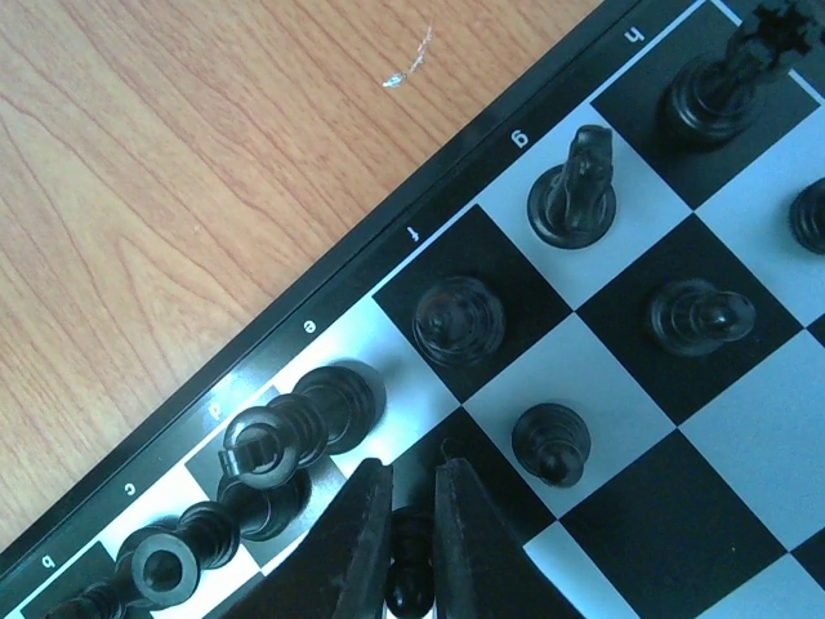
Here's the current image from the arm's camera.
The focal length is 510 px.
- the black pawn @ <551, 437> distance from fingertips: 0.026 m
- Fingers up or down in cam image for the chessboard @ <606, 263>: Up
- required lateral move for the chessboard: Right
- gripper advance to level with the chessboard: 0.029 m
